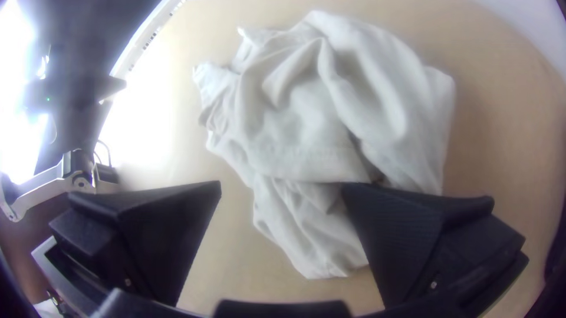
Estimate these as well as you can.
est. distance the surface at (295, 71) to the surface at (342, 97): 3.7cm.
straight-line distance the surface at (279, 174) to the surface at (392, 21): 25.3cm.
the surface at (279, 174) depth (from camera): 11.3cm.
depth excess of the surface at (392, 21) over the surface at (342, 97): 11.6cm.
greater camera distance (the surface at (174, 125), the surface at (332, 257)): The surface at (174, 125).
